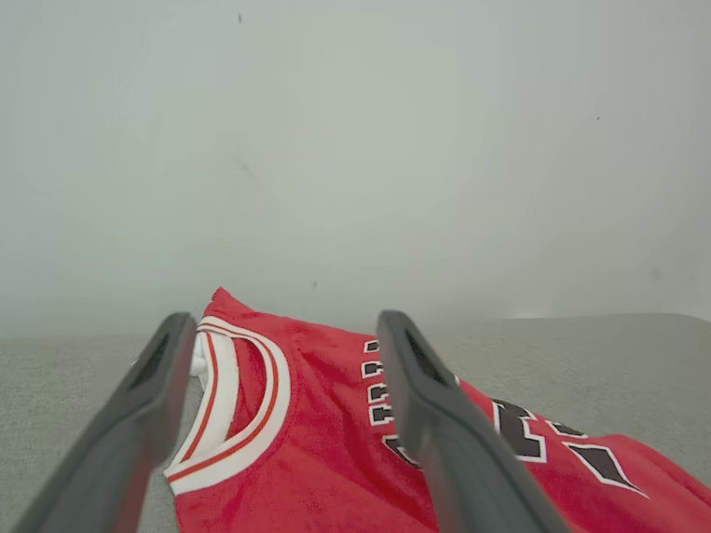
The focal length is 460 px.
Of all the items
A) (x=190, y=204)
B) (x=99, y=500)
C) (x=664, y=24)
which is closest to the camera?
(x=99, y=500)

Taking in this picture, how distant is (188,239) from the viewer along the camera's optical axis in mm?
547

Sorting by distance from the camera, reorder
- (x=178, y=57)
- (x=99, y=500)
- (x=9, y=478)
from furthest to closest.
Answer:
1. (x=178, y=57)
2. (x=9, y=478)
3. (x=99, y=500)

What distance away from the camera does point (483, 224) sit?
71.7 cm

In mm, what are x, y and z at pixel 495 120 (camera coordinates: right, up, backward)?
(182, 192, -638)

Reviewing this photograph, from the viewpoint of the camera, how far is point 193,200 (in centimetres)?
52.6

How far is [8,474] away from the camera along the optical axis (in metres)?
0.207

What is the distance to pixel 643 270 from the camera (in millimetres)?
917

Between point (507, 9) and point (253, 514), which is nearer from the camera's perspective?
point (253, 514)

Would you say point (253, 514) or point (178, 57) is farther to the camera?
point (178, 57)

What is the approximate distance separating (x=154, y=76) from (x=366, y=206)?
308mm

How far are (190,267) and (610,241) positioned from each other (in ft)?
2.271

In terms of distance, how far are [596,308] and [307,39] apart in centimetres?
73.1

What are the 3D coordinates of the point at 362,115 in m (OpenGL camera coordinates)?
(0.008, 0.182, -0.560)

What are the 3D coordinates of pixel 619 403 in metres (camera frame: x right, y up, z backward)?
(0.207, -0.109, -0.401)

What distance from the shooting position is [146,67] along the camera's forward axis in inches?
17.32

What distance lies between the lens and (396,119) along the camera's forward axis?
0.582 meters

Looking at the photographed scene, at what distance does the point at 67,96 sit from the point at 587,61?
64.2 cm

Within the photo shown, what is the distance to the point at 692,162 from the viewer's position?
821 mm

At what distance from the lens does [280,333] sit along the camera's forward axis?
330 mm

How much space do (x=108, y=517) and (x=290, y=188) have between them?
0.530 m

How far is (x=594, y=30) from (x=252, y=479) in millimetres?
675

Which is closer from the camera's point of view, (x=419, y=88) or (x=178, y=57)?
(x=178, y=57)
